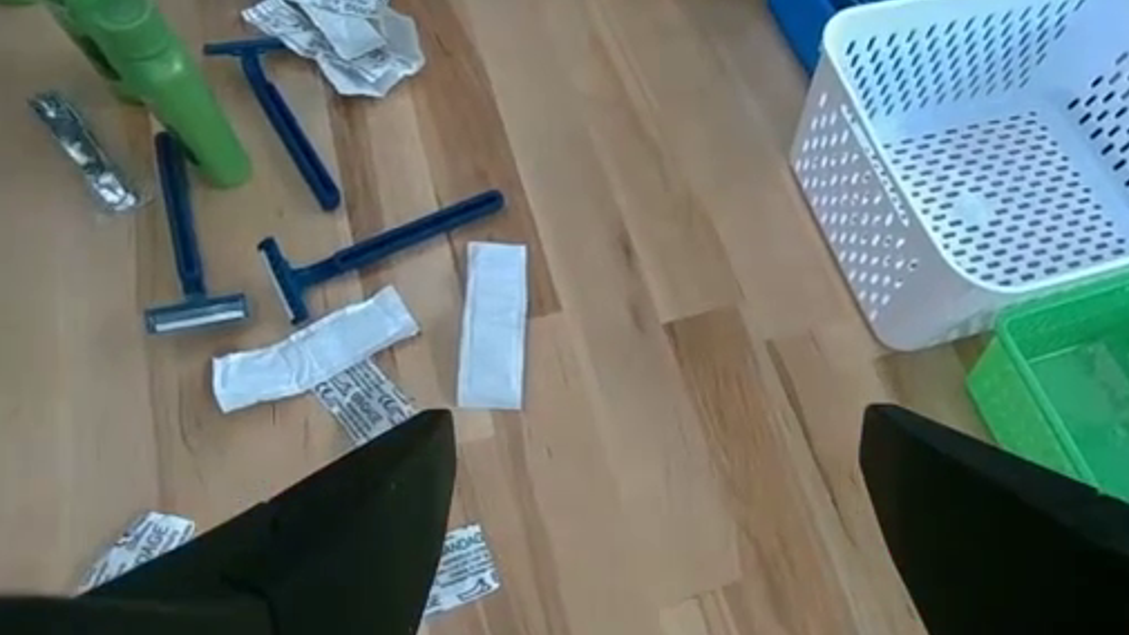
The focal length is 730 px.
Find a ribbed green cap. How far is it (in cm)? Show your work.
Pixel: (128, 21)
Edge pixels: (106, 41), (154, 7)
Size in the image = sqrt((154 - 106)**2 + (41 - 7)**2) = 59 px
Physical size ~ 2.2 cm
Depth = focal length * physical size / size in the image = 730 * 2.2 / 59 = 27.2 cm
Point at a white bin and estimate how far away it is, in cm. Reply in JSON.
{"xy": [1051, 137], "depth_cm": 40.9}
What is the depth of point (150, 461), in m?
0.300
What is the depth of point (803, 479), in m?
0.319
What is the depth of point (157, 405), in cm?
31.0
